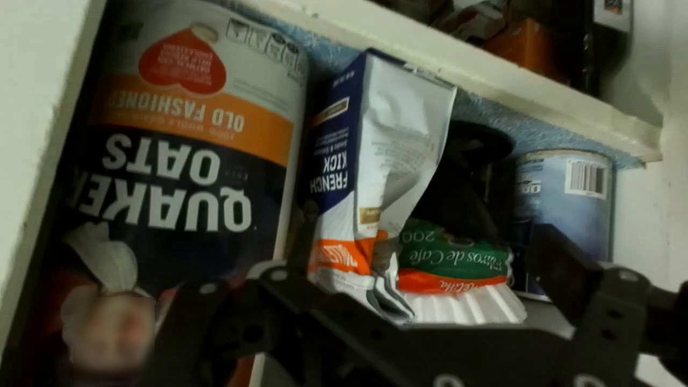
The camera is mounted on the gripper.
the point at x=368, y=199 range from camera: 226 mm
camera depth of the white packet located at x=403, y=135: 238 mm
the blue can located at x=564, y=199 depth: 347 mm
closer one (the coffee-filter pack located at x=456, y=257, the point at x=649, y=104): The coffee-filter pack located at x=456, y=257
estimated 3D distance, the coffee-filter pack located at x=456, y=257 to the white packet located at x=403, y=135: 116 mm
